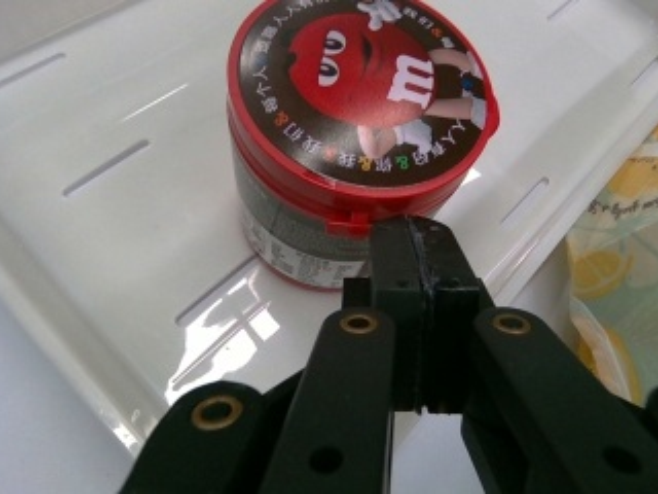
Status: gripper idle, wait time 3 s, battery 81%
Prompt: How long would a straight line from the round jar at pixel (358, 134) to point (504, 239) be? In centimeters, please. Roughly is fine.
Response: 10 centimetres

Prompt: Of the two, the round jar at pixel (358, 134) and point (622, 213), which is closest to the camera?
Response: the round jar at pixel (358, 134)

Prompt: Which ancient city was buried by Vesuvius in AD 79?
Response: Pompeii

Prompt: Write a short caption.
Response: A black gripper reaches toward a red-topped M&M's container on a white tray.

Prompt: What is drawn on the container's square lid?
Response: The lid is actually round, and it shows a red cartoon candy character with a white letter m.

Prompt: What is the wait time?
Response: 3 s

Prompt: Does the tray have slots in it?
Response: Yes, several narrow slots are visible in the tray.

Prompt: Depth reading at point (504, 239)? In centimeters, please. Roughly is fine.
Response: 18 centimetres

